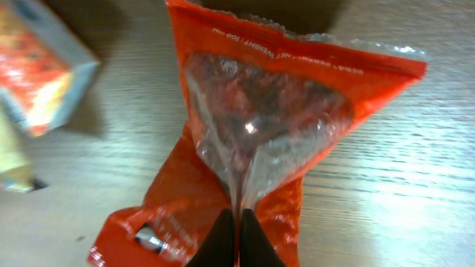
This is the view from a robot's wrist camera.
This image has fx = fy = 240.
Where's the small orange pack at x=283, y=90 relative to the claw, left or right? -> right
Per the end effector's camera, does it need to go up or down to point at the small orange pack at x=283, y=90? -> up
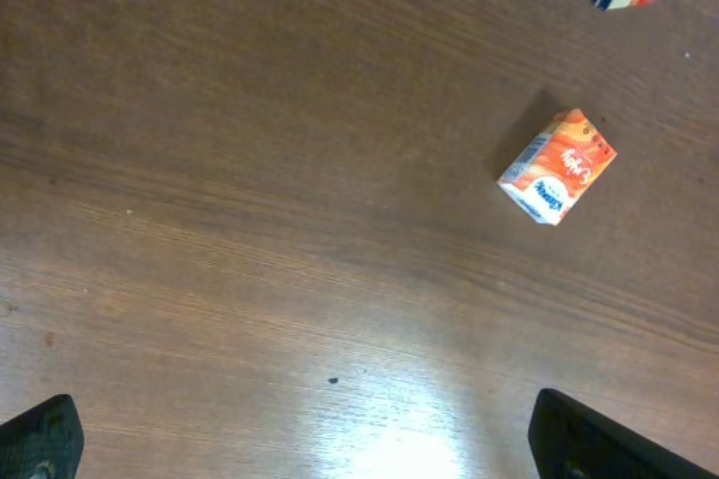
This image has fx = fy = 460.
Where's the small orange pack at x=569, y=154 relative to the claw, left or right? -> right
